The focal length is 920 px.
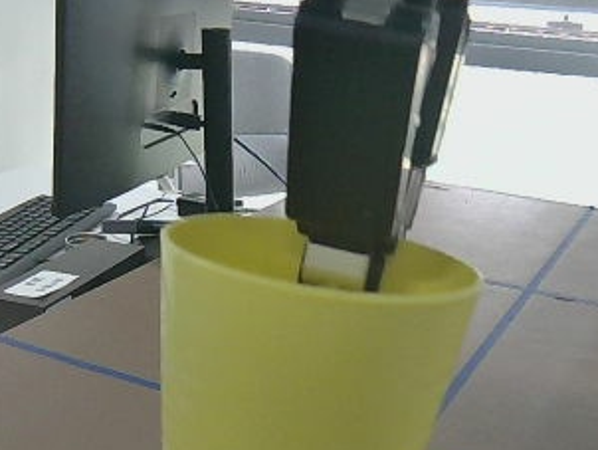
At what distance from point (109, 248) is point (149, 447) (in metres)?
0.494

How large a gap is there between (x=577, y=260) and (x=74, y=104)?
2.008 feet

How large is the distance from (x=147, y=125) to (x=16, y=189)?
1.524 feet

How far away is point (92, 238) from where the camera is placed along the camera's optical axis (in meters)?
1.234

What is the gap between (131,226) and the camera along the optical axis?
127.1cm

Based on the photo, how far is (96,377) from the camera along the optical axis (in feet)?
2.551

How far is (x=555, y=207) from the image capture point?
1.339 metres

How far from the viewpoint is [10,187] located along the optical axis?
153.0 cm

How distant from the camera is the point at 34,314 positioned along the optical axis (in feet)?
3.137

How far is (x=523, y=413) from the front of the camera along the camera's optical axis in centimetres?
74.5

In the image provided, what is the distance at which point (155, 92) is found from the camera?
3.818 ft

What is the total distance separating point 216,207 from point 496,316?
0.446 m

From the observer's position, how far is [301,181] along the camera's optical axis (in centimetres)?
28.8

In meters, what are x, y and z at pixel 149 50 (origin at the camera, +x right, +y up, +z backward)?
(-0.180, 0.209, -1.134)

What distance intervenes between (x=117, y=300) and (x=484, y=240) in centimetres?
48.6

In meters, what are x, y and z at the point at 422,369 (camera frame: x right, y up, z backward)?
(0.039, -0.045, -0.284)

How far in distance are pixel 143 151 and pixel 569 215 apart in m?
0.597

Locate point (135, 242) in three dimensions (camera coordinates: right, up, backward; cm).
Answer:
(-21.4, -2.4, -121.5)
